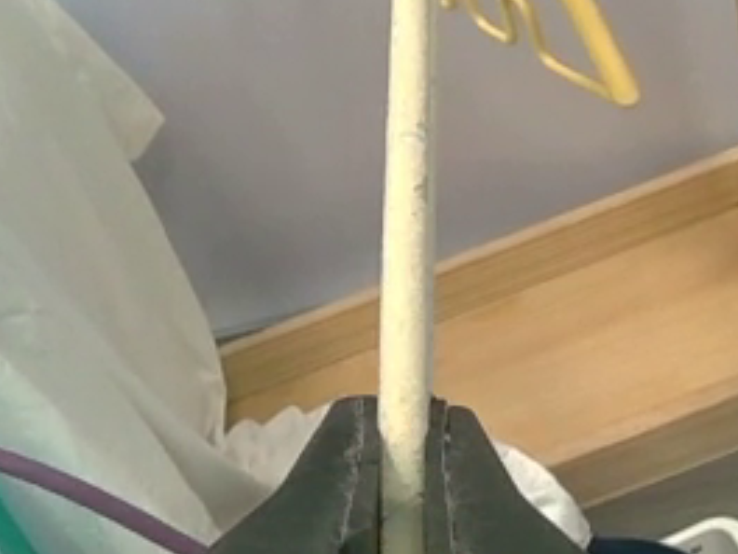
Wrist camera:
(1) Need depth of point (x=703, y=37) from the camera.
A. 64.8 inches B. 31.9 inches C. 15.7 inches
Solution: B.
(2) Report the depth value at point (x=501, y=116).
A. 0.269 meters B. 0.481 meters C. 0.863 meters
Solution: C.
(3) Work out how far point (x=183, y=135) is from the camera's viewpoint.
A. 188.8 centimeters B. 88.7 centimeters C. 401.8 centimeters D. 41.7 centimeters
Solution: B.
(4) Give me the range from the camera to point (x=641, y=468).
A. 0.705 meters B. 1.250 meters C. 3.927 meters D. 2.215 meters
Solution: A.
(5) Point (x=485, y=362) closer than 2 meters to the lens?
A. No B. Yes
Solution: B.
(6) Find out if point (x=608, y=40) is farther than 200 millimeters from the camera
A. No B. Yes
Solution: B.
